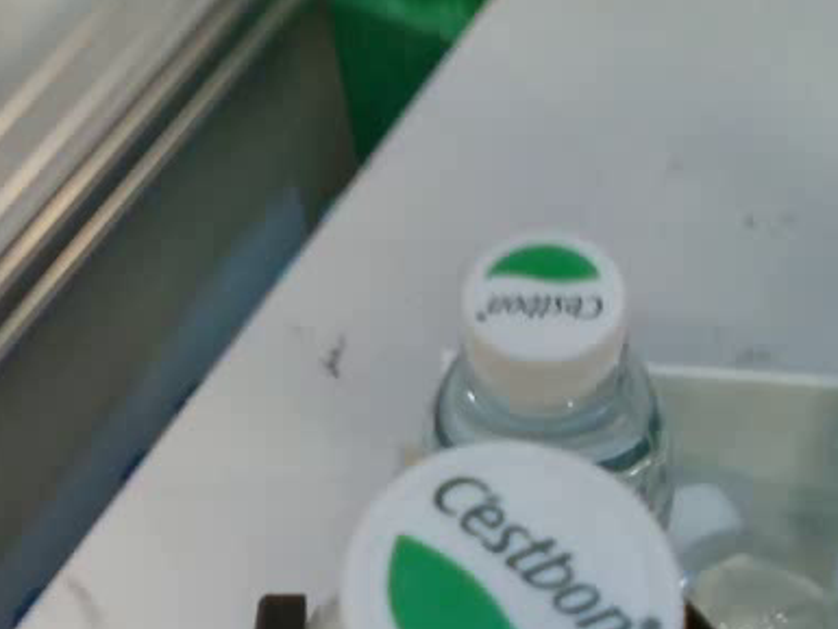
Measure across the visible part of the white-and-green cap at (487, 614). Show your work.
Real span: about 3.6 cm
Endpoints: (342, 614), (682, 614)
Apparent span = 682 - 342 = 340 px
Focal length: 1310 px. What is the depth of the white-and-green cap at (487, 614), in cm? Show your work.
Distance from the camera = focal length * real span / apparent span = 1310 * 3.6 / 340 = 13.9 cm
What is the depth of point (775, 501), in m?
0.40
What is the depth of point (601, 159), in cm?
51.3
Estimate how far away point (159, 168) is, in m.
0.64
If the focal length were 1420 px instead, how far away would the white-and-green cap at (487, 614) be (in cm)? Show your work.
Distance from the camera = focal length * real span / apparent span = 1420 * 3.6 / 340 = 15.0 cm
